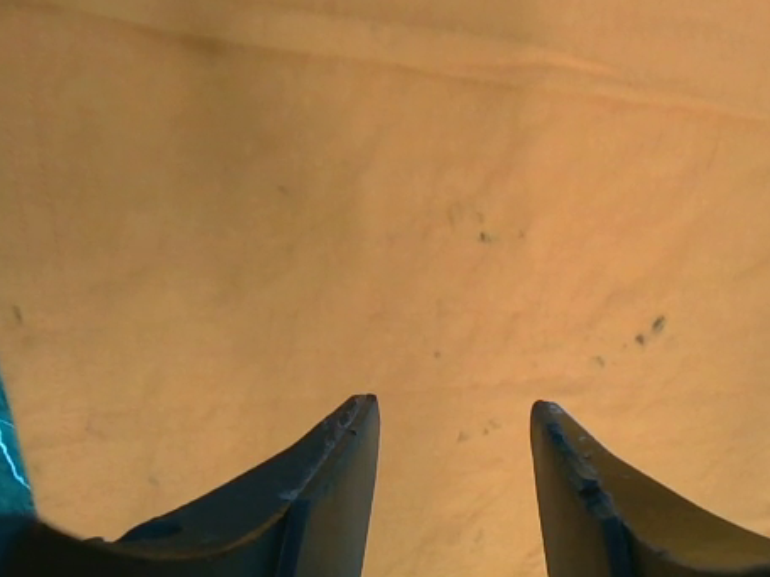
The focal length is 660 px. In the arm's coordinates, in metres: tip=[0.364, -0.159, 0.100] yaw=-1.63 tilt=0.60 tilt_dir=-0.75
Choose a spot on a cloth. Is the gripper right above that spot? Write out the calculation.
Cloth: at (656, 176)
Where the gripper would land: (354, 287)
Gap right in the image ≈ 0.116 m
Gap up in the image ≈ 0.031 m
Image right, in the arm's axes = (cos(yaw), sin(yaw)) = (cos(-1.63), sin(-1.63)) = (-0.059, -0.998)
Image up, in the arm's axes = (-sin(yaw), cos(yaw)) = (0.998, -0.059)
Move = gap right · image right + gap up · image up = 0.116 · (-0.059, -0.998) + 0.031 · (0.998, -0.059) = (0.024, -0.118) m
Target = tip + move = (0.364, -0.159) + (0.024, -0.118) = (0.388, -0.277) m
Distance to move = √(0.024² + (-0.118)²) = 0.120 m
Lined up (within 0.02 m)? 0.120 ≥ 0.02, so no
